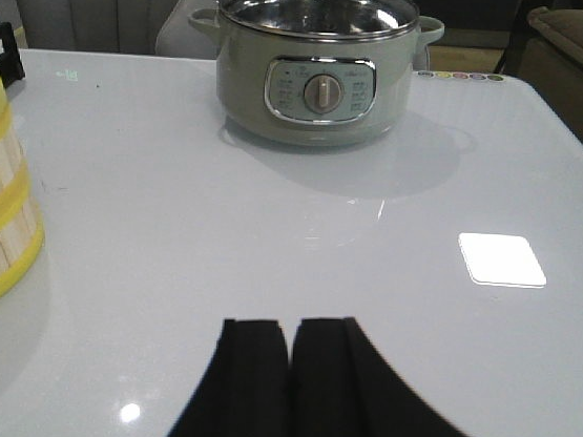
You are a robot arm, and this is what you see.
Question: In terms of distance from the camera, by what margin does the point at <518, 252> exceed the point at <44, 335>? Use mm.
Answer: 109

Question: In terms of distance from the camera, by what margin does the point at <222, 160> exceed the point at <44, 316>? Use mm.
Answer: 202

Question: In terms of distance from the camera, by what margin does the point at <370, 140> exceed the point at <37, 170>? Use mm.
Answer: 97

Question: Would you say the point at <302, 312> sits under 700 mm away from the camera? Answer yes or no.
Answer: yes

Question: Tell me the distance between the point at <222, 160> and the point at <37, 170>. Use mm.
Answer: 199

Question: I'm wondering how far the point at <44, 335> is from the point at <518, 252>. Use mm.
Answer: 413

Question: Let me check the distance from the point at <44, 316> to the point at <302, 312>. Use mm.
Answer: 198

